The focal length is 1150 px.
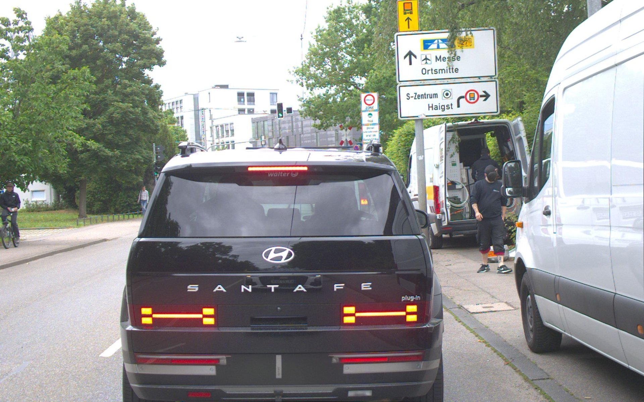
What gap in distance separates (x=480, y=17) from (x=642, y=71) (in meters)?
21.0

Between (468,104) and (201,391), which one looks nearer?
(201,391)

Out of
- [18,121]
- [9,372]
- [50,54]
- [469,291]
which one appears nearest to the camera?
[9,372]

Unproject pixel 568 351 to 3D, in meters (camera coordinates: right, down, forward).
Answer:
(2.06, 1.28, 9.56)

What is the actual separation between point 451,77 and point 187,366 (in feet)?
57.1

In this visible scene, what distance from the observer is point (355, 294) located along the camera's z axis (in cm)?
604

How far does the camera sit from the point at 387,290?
600cm

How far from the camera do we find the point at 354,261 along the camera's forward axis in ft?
19.7

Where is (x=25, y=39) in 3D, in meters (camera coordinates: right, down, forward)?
(-8.91, -4.75, 34.83)

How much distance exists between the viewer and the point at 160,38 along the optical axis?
195ft

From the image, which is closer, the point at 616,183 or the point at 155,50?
the point at 616,183

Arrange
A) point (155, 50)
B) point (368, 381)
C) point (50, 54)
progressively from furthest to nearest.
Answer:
point (155, 50)
point (50, 54)
point (368, 381)

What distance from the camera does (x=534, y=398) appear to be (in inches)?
321

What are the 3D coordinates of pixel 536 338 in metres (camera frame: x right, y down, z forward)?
(1.85, 1.20, 9.77)

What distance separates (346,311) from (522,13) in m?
17.7

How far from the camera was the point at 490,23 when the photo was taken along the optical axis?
981 inches

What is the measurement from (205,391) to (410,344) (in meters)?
1.10

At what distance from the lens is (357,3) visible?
63.1 metres

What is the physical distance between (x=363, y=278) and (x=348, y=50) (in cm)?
5653

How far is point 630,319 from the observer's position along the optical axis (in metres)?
6.64

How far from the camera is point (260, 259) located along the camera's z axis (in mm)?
6011

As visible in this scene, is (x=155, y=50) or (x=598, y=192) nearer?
(x=598, y=192)

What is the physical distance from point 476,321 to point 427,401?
6394 mm
